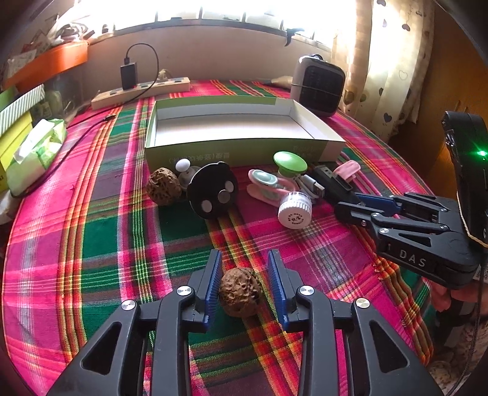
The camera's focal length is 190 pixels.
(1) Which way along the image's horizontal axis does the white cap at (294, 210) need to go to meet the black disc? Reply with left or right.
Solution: left
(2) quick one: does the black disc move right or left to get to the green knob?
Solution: right
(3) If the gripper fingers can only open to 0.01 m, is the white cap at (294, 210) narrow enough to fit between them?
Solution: no
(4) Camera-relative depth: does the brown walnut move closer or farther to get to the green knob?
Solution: farther
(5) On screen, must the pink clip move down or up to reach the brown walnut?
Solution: down
